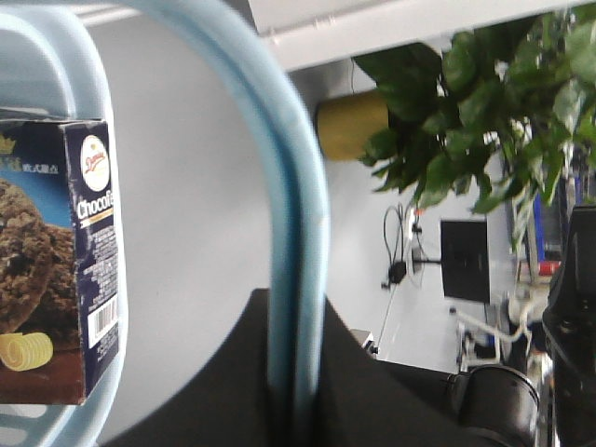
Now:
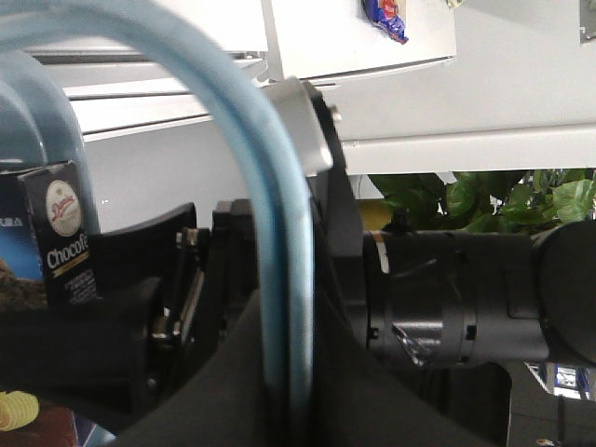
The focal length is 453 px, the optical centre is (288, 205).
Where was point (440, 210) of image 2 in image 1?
[440, 92]
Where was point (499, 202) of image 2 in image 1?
[504, 66]
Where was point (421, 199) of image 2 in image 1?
[417, 80]
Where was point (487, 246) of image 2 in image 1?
moved
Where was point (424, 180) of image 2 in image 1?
[417, 54]
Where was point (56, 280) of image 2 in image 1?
moved
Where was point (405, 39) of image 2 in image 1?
out of view
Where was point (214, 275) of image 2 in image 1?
moved
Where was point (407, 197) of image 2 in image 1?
[401, 80]
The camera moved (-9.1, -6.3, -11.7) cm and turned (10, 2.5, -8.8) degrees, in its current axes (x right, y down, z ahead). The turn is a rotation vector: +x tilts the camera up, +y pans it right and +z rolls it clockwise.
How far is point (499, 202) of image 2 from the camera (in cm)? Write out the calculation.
Match in image 1: (504, 66)
Lens distortion: small
Without the rotation = (504, 66) rotated by (-10, -2.5, 8.8) degrees = (486, 181)
Shift in y = 181 - 202 = -21 px
Pixels from centre = 181 - 205 = -24 px
Depth = (focal length * move down - pixels from centre * move ahead) / shift = (453 * (-6.3) - (-24) * (-11.7)) / (-21) = (-2853.9 - 280.8) / (-21) = -3134.7 / (-21) = 149.3 cm
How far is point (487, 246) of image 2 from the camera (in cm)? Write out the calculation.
Match in image 1: it moved, so can't triangulate
Estimated depth ~ 17.8 cm
